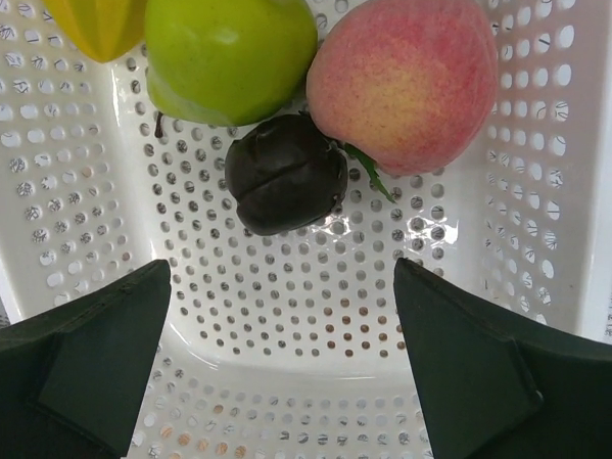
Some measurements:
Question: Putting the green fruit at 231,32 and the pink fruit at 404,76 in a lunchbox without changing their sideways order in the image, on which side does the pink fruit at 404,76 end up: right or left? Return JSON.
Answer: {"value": "right"}

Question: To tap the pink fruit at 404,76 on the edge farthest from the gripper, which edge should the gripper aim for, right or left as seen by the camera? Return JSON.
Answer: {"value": "right"}

